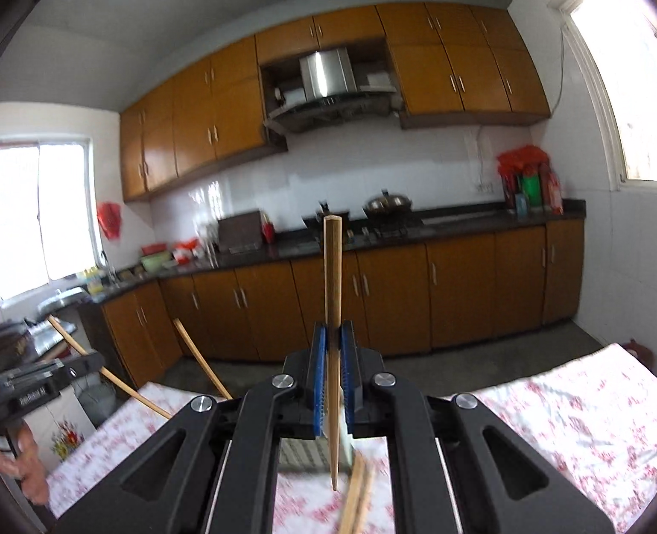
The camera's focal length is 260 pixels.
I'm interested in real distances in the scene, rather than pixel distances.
distance from the spot at (272, 252) to the spot at (545, 172) is roughly 200 centimeters
Along the optical axis, the spot at (133, 254) lies beyond the holder seen at (302, 456) by 175 centimeters.
A straight line from the spot at (227, 317) to the holder seen at (302, 456) would be 154 centimeters long.
The distance between the lens and the spot at (545, 172) is 130 centimeters.
The distance from the camera to the spot at (226, 253) exceeds that to the spot at (227, 317) by 37 centimeters.
A string stretched from the spot at (133, 254) to the spot at (181, 92) would measure 155 centimeters.
From the spot at (226, 253) to the spot at (229, 344) it is 75 centimeters.
The spot at (229, 344) sits 175 centimeters from the camera.
